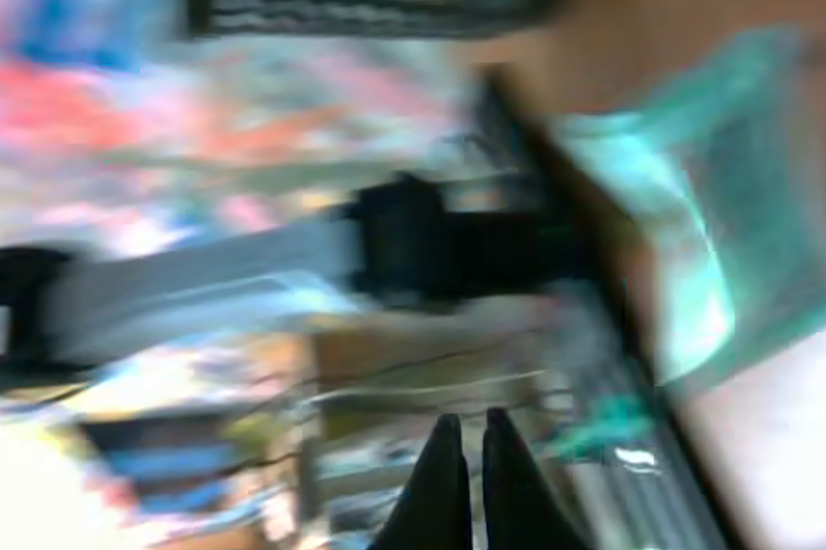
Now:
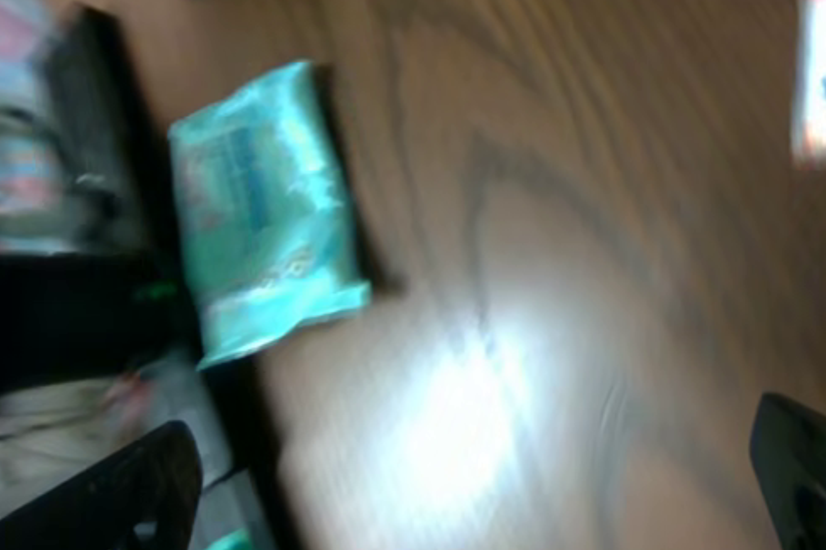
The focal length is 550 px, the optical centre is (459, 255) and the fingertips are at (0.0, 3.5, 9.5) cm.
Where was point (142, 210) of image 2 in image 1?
[546, 183]
